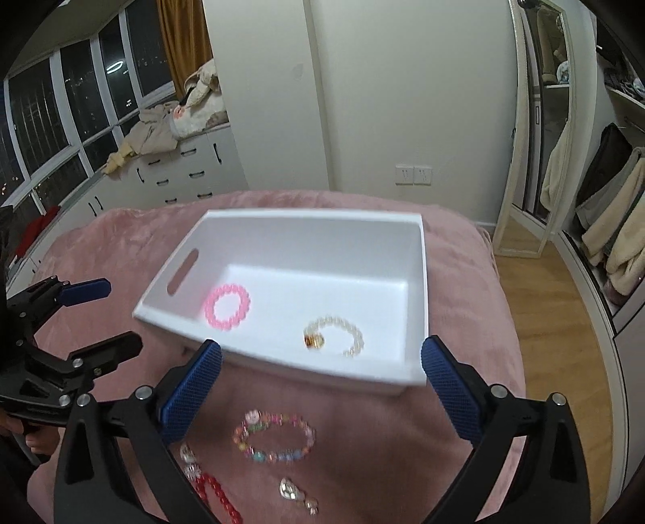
For the surface at (427, 158) and the surface at (375, 185), whose distance to the camera is larger? Return JSON. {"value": "surface at (375, 185)"}
For the surface at (452, 154) and the surface at (394, 459), whose distance to the camera is larger? Return JSON. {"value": "surface at (452, 154)"}
For the surface at (504, 248) and the surface at (155, 293), whose distance to the camera is larger? Return JSON. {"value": "surface at (504, 248)"}
What's the depth to the surface at (347, 249)? I need it in cm. Return JSON. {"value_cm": 30.1}
Measure how far the surface at (375, 185) and the surface at (427, 158) are from each other. I need it in cm. Return JSON. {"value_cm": 28.7}
For the log: distance between the surface at (394, 459) and the surface at (155, 293)? I need it in cm. Return JSON. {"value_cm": 30.8}
